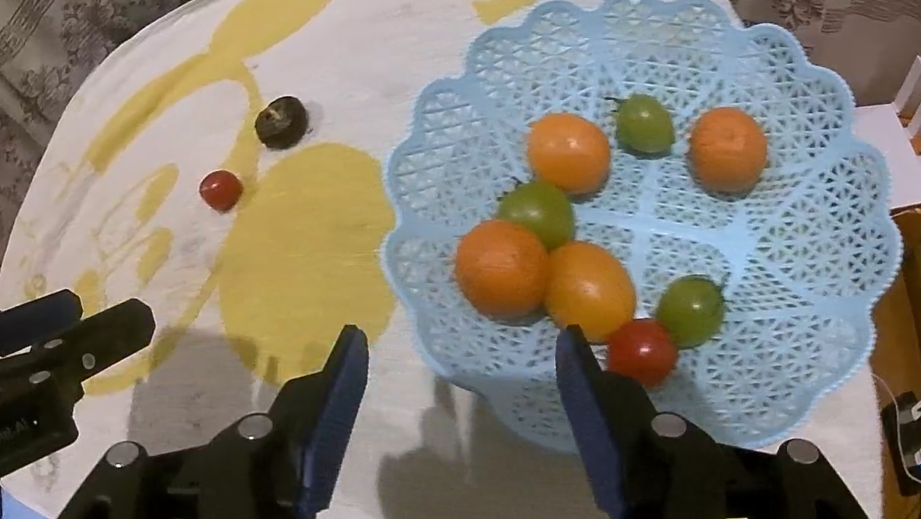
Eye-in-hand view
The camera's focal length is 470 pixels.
**does moving the green tomato near (537, 213) to the light blue lattice basket near (805, 369) mean bringing it closer to the camera or farther from the camera?**
Closer

**Tell me if the orange fruits is up or down from the light blue lattice basket near (805, 369) in this photo.**
Up

**Looking at this image, is one of the orange fruits too wide for a gripper whose fingers open to 5 cm? True or false?**
False

**For moving the green tomato near (537, 213) to the light blue lattice basket near (805, 369), state the direction in the image: up or down.**
Down

**Getting the light blue lattice basket near (805, 369) to the green tomato near (537, 213) means moving it which way on screen, right or left?**
Left

**Reply with right or left: which side of the light blue lattice basket near (805, 369) is the orange fruits on in the image?**
Left

